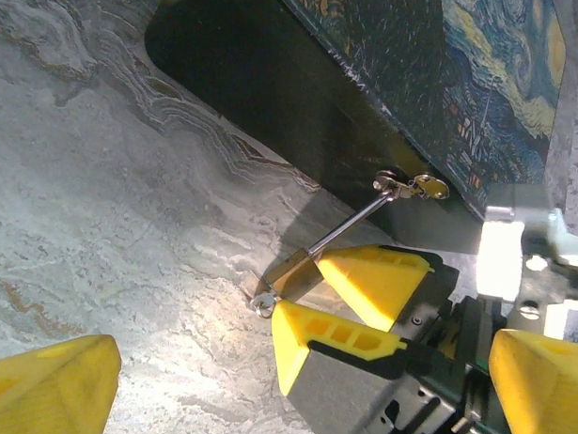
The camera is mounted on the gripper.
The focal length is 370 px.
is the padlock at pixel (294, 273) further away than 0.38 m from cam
no
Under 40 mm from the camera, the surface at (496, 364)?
no
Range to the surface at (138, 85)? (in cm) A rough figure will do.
That's 16 cm.
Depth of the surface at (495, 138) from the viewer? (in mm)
Roughly 193 mm from the viewpoint.
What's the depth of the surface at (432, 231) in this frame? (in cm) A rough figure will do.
The camera is 23 cm from the surface at (432, 231).
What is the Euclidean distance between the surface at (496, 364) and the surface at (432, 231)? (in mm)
My estimate is 151 mm.
